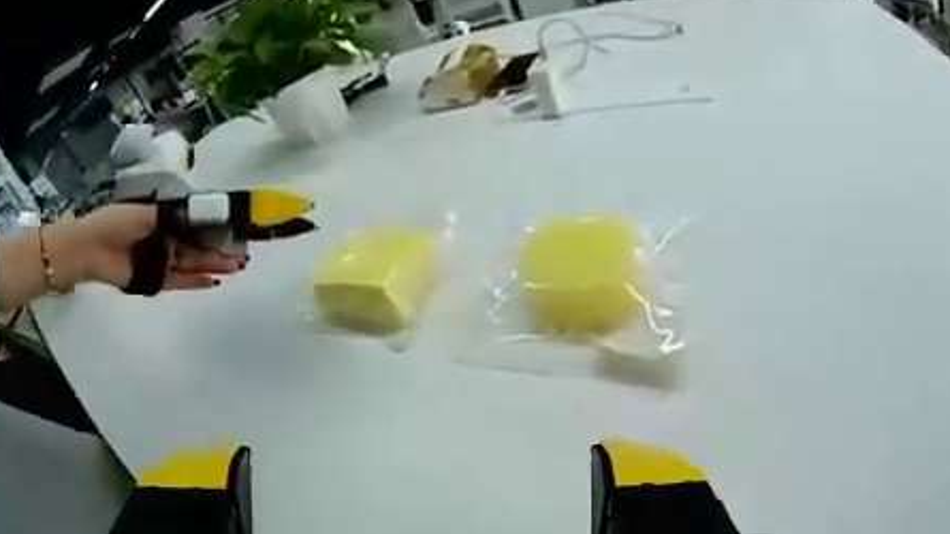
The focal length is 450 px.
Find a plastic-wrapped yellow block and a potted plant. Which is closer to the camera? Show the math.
Plastic-wrapped yellow block: pixel (370, 287), depth ~ 33.6 cm
Potted plant: pixel (285, 35), depth ~ 71.7 cm
Compare the depths: 33.6 < 71.7
Closer to the camera: plastic-wrapped yellow block
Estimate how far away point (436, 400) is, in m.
0.28
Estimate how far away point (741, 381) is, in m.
0.19
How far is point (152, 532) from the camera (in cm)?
6.4
